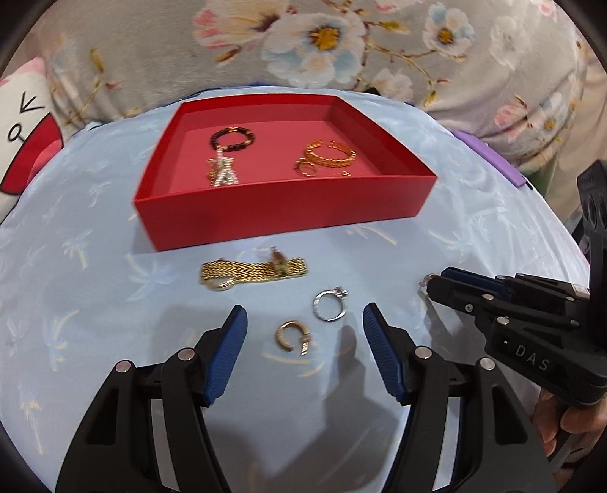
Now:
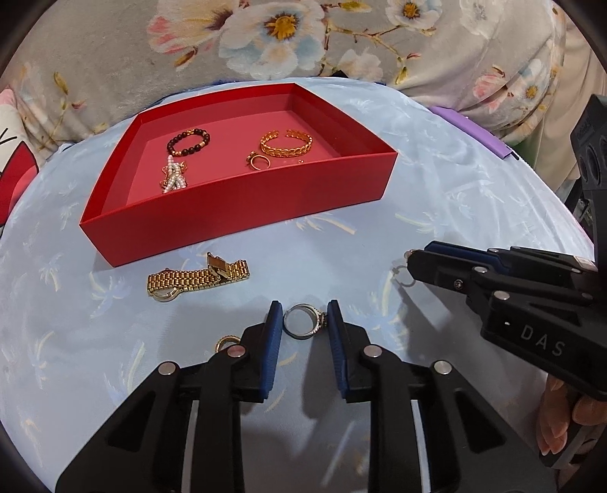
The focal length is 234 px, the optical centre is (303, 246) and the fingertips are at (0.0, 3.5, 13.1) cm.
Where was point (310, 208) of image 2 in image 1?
[352, 217]
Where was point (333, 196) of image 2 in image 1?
[374, 209]
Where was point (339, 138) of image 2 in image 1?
[379, 156]
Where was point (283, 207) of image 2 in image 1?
[329, 214]
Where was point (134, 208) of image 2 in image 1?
[187, 196]
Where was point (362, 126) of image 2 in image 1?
[404, 147]
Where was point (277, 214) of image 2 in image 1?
[323, 220]
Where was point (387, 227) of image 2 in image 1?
[421, 242]
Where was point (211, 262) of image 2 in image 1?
[275, 256]
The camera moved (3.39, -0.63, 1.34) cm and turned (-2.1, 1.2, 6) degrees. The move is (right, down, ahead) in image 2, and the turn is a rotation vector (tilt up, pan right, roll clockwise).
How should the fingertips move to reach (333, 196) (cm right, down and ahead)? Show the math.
Match in image 1: (374, 209)
Lens distortion: too large to triangulate
Depth ≈ 17.7 cm
Right of the camera = (x - centre x) * depth / focal length = (333 - 303) * 17.7 / 234 = 2.3 cm
Down from the camera = (y - centre y) * depth / focal length = (196 - 246) * 17.7 / 234 = -3.8 cm
From the fingertips = (right, down, depth) - fingertips = (2.3, -3.8, 17.7) - (0.0, 3.5, 13.1) = (2.3, -7.3, 4.6) cm
Between the fingers? no
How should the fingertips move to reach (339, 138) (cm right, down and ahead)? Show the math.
Match in image 1: (379, 156)
Lens distortion: too large to triangulate
Depth ≈ 23.7 cm
Right of the camera ≈ 3.9 cm
Down from the camera ≈ -11.9 cm
From the fingertips = (right, down, depth) - fingertips = (3.9, -11.9, 23.7) - (0.0, 3.5, 13.1) = (3.9, -15.4, 10.6) cm
Between the fingers? no
